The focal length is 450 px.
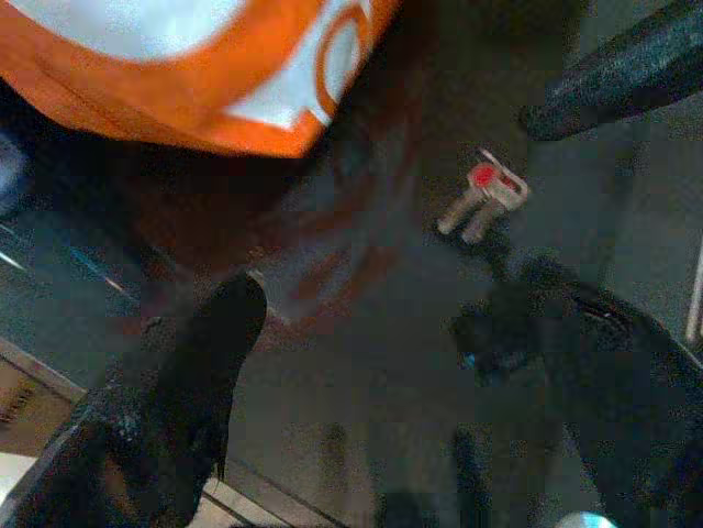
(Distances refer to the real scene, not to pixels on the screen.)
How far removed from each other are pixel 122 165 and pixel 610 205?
0.895ft

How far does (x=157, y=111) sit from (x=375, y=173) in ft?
0.373

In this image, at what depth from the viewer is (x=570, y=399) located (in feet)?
0.271

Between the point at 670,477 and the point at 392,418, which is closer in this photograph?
the point at 670,477

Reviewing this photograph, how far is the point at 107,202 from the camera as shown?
25.3cm

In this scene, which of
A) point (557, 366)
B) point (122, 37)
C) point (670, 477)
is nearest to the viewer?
point (670, 477)

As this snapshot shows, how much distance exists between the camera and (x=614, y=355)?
2.87 inches

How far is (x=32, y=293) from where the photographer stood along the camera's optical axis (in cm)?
23.3

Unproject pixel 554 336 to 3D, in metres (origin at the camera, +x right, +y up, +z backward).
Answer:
(0.040, -0.014, -0.090)

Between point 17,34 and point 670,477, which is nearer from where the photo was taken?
point 670,477

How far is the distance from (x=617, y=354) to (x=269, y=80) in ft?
0.636

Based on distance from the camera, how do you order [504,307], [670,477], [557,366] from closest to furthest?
[670,477]
[557,366]
[504,307]

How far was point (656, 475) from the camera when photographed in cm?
6.2

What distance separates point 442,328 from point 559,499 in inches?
3.15

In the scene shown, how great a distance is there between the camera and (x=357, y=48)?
250mm

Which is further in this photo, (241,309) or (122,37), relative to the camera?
(122,37)

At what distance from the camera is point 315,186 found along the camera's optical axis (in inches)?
9.74

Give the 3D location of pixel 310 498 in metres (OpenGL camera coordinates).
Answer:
(-0.019, -0.094, -0.181)

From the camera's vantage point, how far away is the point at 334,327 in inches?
8.26

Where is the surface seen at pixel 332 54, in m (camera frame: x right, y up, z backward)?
(-0.012, 0.111, -0.230)

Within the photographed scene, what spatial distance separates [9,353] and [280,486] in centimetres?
15.6

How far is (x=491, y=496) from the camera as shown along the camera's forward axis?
0.173 m
